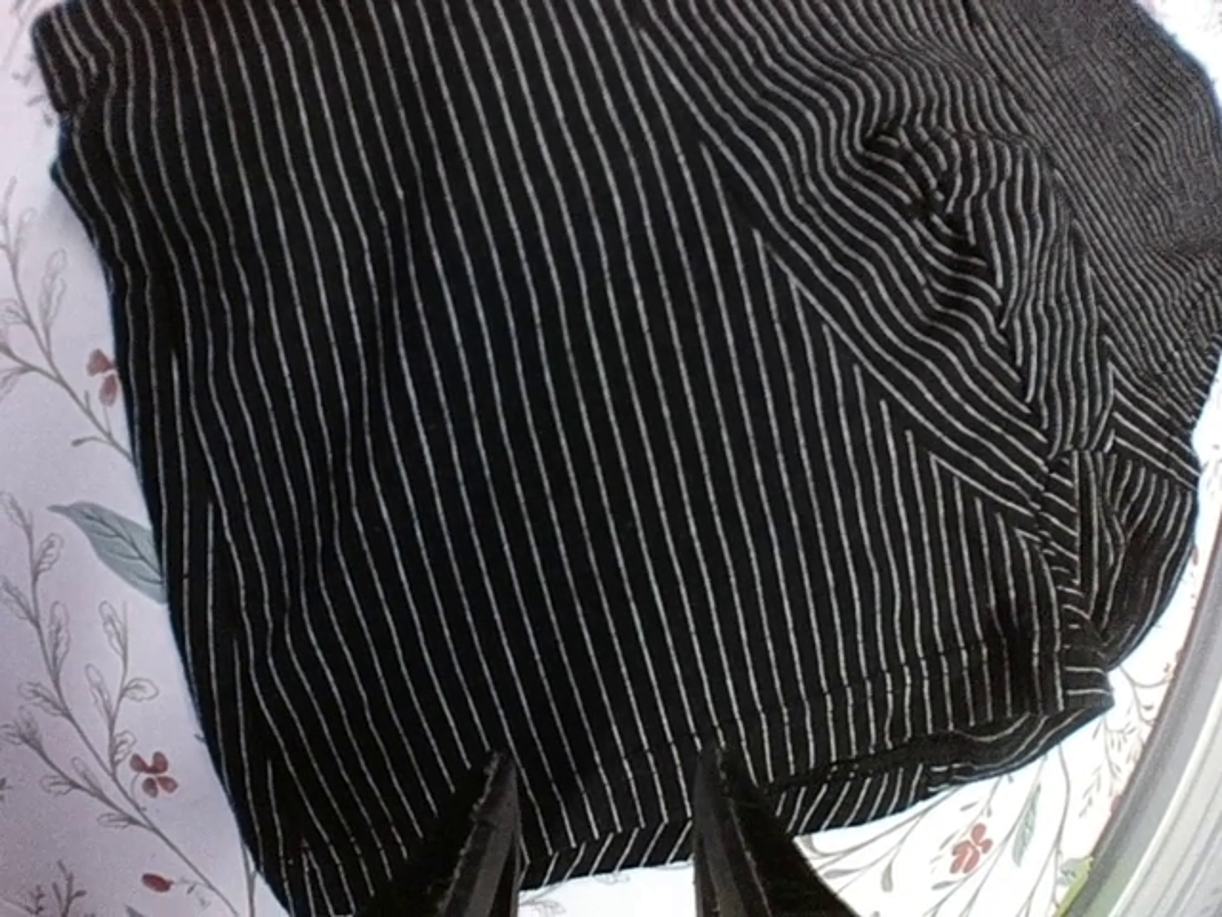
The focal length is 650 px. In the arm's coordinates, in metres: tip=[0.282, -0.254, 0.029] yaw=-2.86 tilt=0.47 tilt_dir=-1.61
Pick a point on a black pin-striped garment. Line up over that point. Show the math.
Black pin-striped garment: pixel (642, 383)
Going straight down, the gripper lands at: (587, 718)
Gap right in the picture ≈ 0.011 m
Gap up in the picture ≈ 0.063 m
Picture right, in the arm's axes = (cos(yaw), sin(yaw)) = (cos(-2.86), sin(-2.86)) = (-0.961, -0.278)
Picture up, in the arm's axes = (-sin(yaw), cos(yaw)) = (0.278, -0.961)
Move = gap right · picture right + gap up · picture up = 0.011 · (-0.961, -0.278) + 0.063 · (0.278, -0.961) = (0.007, -0.064) m
Target = tip + move = (0.282, -0.254) + (0.007, -0.064) = (0.289, -0.318) m
Distance to move = √(0.007² + (-0.064)²) = 0.064 m
Already lined up (within 0.02 m)? 0.064 ≥ 0.02, so no
